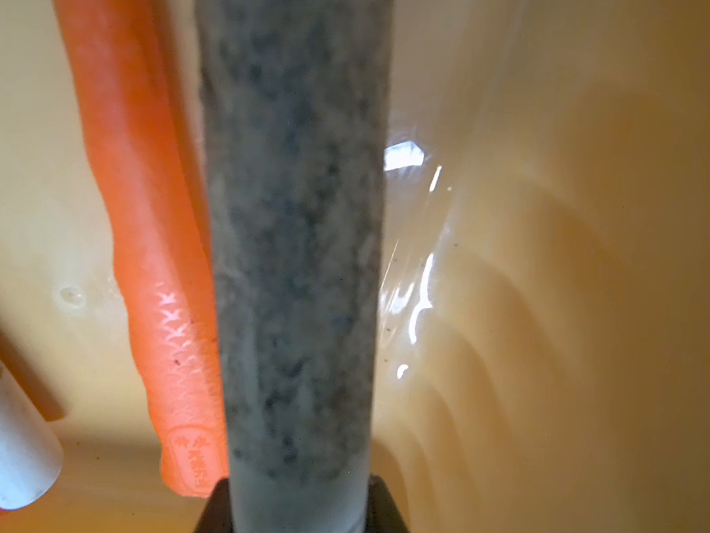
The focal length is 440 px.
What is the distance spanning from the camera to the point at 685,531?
7.0 cm

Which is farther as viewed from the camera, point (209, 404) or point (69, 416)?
point (69, 416)

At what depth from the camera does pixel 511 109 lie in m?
0.097

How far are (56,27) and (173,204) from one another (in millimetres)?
39

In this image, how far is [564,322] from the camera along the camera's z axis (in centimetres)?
9.5

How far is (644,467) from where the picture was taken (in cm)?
7.7

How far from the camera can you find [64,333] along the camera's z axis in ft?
0.412

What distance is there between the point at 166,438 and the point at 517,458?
96 mm

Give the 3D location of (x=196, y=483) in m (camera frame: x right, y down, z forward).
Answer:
(-0.052, 0.065, 0.139)

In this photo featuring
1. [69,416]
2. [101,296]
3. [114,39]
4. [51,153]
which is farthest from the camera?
[69,416]

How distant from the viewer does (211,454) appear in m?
0.131

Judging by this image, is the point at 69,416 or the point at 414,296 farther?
the point at 69,416

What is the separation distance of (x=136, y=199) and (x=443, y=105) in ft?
0.223

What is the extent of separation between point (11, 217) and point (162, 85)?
0.058m

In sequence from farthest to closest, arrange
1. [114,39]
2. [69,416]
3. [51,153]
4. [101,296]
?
[69,416] → [101,296] → [51,153] → [114,39]

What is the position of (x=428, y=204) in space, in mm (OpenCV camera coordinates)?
(17, -14, 112)

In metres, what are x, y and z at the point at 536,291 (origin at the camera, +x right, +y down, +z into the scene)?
(0.038, 0.005, 0.102)

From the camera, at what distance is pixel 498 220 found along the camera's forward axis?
0.355 ft

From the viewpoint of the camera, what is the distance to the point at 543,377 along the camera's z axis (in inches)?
3.94

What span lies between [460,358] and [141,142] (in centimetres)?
9.5

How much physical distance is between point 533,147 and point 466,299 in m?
0.040

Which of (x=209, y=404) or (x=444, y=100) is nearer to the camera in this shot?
(x=444, y=100)

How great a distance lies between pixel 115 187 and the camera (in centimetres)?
8.5
